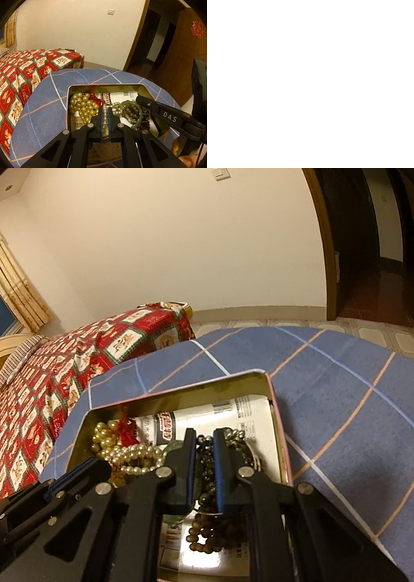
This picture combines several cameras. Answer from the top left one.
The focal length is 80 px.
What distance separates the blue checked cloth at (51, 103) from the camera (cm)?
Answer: 15.3 cm
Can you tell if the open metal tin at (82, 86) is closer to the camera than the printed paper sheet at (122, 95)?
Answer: Yes
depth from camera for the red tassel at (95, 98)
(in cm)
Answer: 16.4 cm
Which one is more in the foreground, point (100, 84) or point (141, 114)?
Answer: Point (141, 114)
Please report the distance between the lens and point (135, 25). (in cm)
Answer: 83.4 cm
